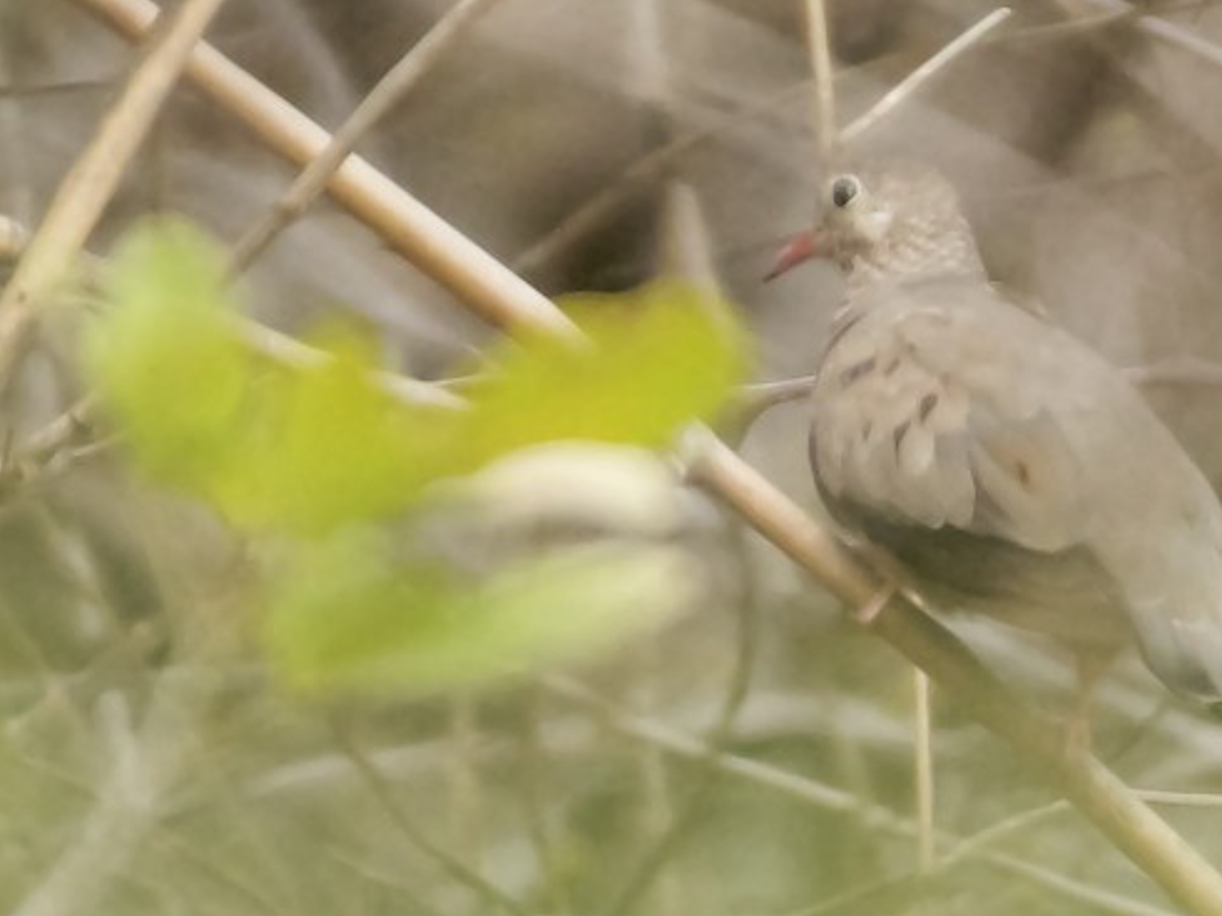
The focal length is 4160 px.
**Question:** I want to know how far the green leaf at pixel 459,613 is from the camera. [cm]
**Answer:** 53

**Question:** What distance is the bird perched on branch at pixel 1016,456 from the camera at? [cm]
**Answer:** 103

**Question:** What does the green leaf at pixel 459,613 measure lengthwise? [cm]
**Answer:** 6

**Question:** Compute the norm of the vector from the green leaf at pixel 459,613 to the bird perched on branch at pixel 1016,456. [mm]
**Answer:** 504

